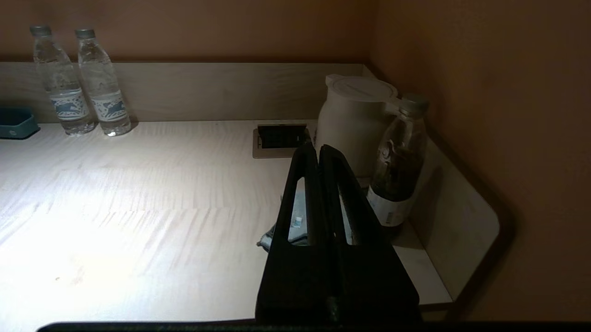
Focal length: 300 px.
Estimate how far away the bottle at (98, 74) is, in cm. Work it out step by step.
Physical span ≈ 22.9 cm
Endpoints: (84, 29), (117, 135)
Apparent span = √((117 − 84)² + (135 − 29)²) = 111 px
Depth = focal length × physical span ÷ apparent span = 300 × 22.9 ÷ 111 = 61.9 cm
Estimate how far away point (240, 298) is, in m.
0.39
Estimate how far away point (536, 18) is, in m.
0.28
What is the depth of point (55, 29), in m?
0.63
